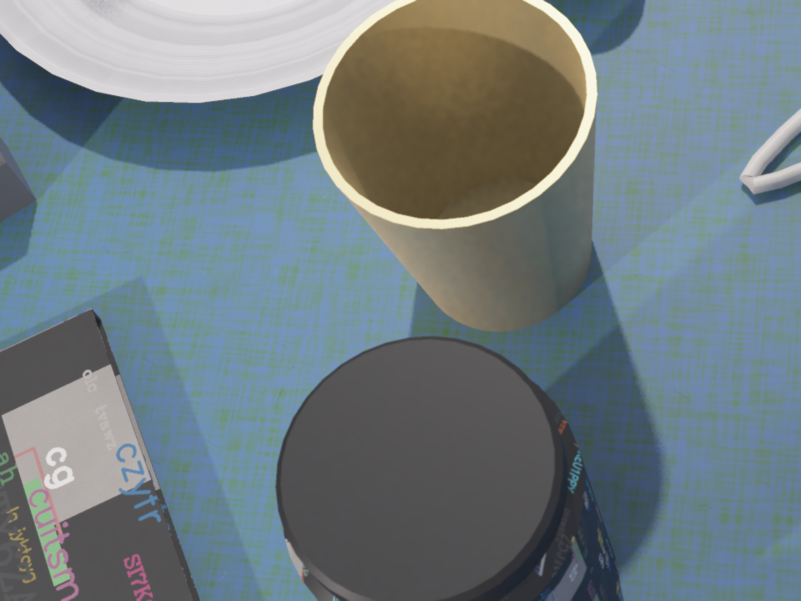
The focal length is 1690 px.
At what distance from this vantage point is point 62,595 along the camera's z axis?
1.957 feet

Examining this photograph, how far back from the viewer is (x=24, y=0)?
0.712 metres

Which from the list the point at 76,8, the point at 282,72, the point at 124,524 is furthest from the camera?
the point at 76,8

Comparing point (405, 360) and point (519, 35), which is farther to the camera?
point (519, 35)

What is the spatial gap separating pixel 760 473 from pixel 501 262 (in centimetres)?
11.6

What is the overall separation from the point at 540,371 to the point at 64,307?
191mm

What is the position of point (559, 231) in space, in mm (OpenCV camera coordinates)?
(52, -22, 554)

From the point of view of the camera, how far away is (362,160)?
1.896ft

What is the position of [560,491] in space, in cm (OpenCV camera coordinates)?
(4.3, 5.1, 45.3)

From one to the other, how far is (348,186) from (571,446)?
0.116 m

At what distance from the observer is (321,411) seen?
0.476 meters

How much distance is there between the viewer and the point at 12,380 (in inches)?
25.19

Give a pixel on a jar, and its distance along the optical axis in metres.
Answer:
[439,483], 0.459 metres

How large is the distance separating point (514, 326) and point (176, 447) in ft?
0.434

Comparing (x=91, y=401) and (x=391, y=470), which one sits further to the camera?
(x=91, y=401)

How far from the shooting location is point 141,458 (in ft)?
2.013

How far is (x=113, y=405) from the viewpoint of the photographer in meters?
0.626

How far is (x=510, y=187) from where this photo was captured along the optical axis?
0.638 m
